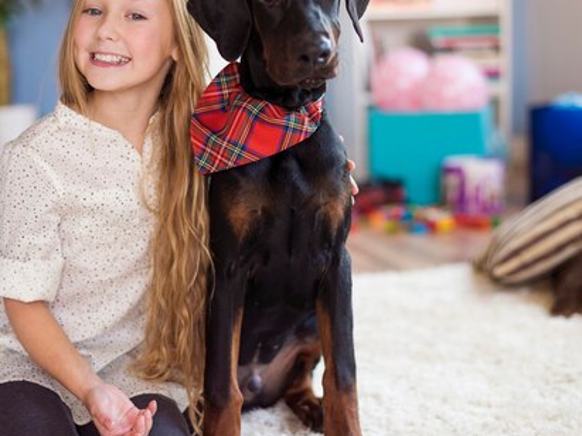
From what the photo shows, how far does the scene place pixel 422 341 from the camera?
2372mm

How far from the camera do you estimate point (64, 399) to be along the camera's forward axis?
1.61 metres

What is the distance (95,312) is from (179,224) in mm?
210

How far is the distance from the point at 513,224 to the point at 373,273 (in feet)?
1.61

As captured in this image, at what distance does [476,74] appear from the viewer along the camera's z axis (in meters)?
4.49

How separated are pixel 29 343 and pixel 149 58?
0.49 meters

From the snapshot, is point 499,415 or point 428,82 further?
point 428,82

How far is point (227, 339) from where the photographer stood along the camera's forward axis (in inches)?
59.7

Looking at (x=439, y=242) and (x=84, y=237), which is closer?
(x=84, y=237)

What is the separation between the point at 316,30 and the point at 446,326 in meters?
1.27

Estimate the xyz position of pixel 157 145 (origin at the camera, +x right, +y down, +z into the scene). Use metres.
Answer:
(-0.22, -0.12, 1.62)

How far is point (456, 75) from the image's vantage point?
4412mm

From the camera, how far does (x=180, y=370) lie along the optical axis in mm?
1670

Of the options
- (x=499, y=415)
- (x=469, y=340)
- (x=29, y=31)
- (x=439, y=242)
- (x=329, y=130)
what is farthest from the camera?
(x=29, y=31)

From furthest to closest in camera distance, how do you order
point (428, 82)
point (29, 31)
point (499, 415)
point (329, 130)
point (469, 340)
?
point (29, 31)
point (428, 82)
point (469, 340)
point (499, 415)
point (329, 130)

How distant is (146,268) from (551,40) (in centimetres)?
417

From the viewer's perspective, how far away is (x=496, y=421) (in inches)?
71.8

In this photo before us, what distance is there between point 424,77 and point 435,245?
1.18 meters

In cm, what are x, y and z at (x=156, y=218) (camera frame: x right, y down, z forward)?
(-22, 0, 160)

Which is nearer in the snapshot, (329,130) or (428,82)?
(329,130)

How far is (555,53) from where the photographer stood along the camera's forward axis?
17.3 ft

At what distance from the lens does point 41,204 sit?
60.0 inches

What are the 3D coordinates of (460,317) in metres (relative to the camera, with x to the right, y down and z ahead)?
(0.45, 0.26, 2.57)
